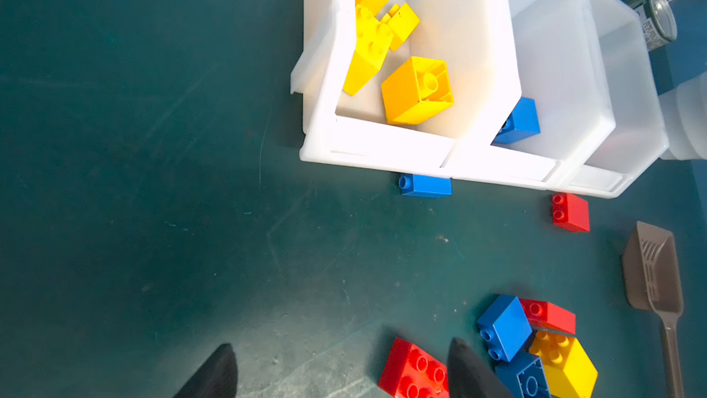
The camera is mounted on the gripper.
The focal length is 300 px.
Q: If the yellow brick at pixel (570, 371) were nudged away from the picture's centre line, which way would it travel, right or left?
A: right
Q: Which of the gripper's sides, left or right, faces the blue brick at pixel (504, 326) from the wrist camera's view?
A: right
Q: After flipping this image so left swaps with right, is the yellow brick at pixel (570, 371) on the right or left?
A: left
